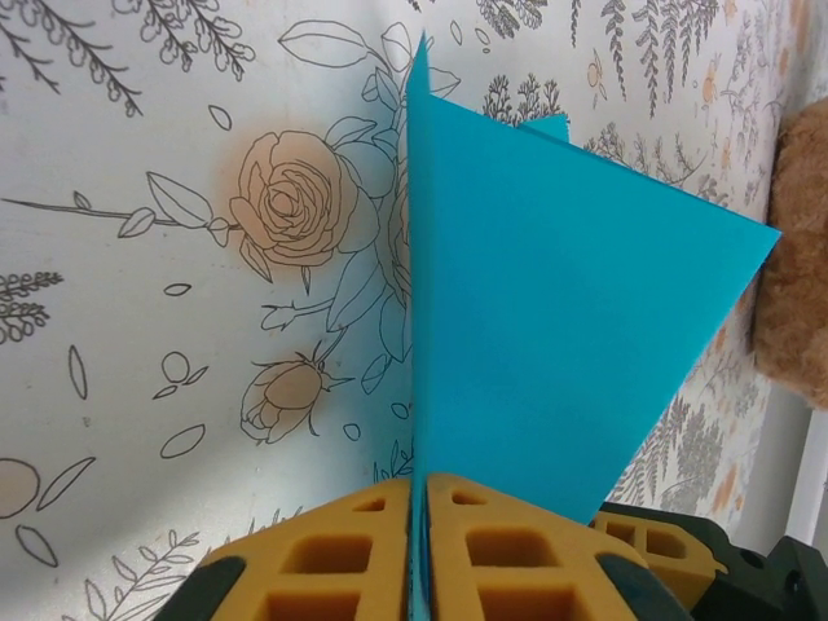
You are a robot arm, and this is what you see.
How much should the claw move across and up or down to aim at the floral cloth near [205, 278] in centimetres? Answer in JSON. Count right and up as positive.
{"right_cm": -3.8, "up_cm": 3.9}
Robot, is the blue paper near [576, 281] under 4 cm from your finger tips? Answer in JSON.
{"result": false}
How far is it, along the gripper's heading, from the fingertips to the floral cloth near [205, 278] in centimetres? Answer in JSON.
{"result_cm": 1.3}
